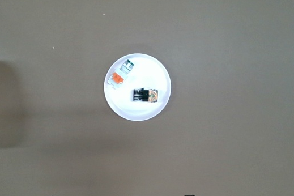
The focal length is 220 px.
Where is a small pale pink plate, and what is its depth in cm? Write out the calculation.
Position in the image: (132, 110)
Endpoints: (137, 53), (137, 121)
Span in the image = 121 − 53 = 68 px
Physical span ≈ 18.5 cm
Distance from the camera = focal length × physical span / span in the image = 220 × 18.5 / 68 = 59.9 cm
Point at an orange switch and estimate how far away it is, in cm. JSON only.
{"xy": [118, 78], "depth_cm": 59.0}
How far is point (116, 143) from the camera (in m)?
0.65
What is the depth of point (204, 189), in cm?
66.7
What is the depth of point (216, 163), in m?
0.65
